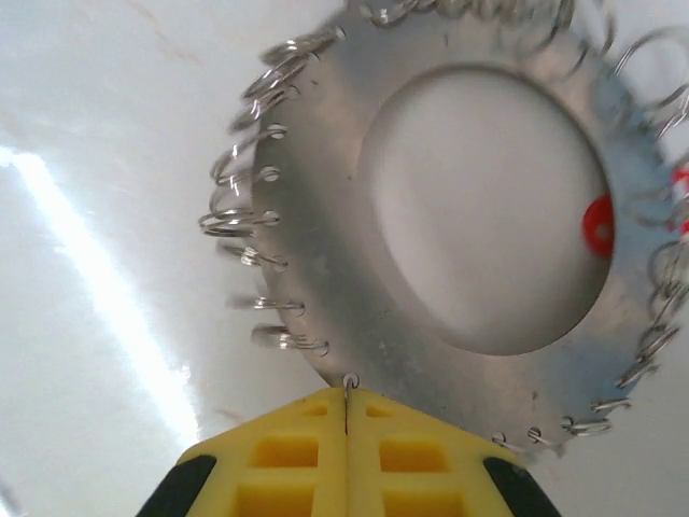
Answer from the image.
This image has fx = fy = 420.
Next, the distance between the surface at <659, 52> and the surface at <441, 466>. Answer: 160 mm.
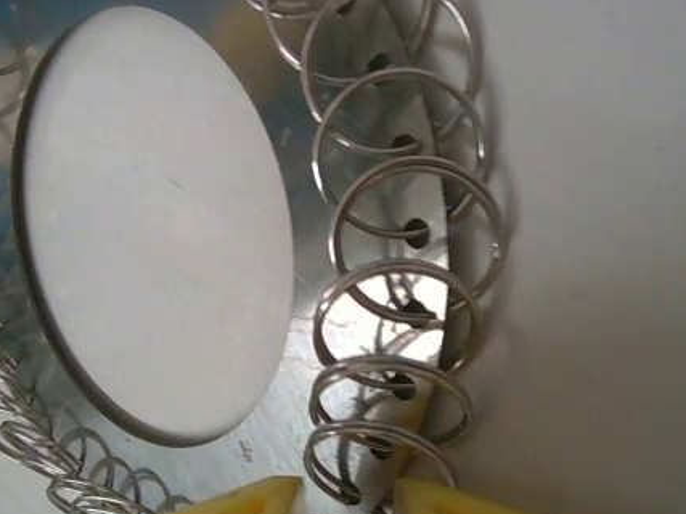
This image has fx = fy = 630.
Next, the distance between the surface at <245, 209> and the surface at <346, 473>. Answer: 47 mm.
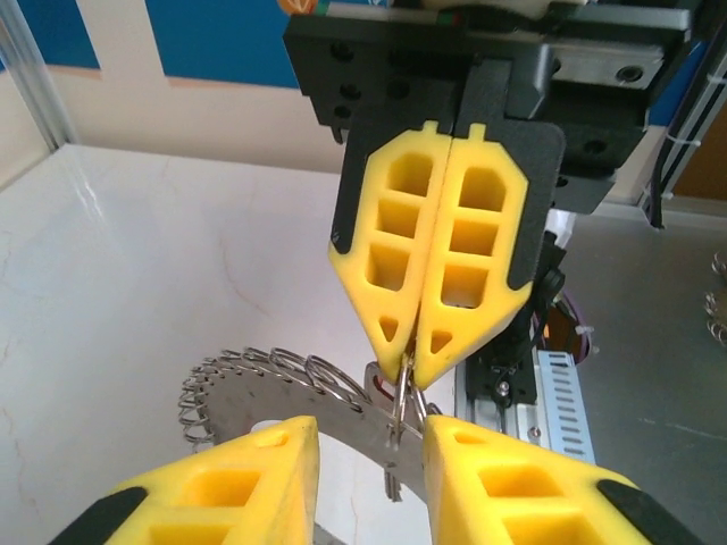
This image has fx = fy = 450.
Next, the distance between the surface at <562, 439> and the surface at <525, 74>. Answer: 406 mm.
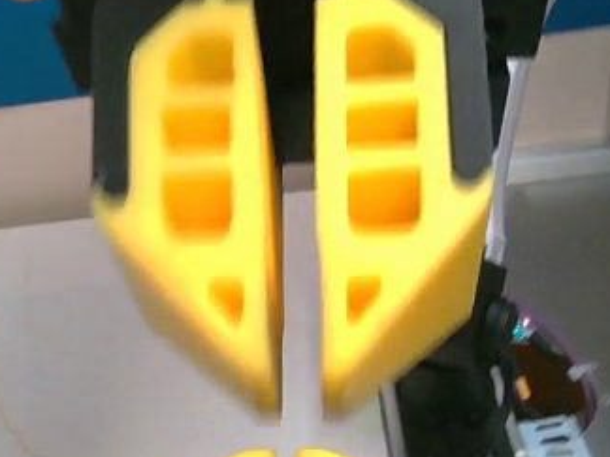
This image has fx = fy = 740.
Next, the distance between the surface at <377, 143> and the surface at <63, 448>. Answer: 506 mm.
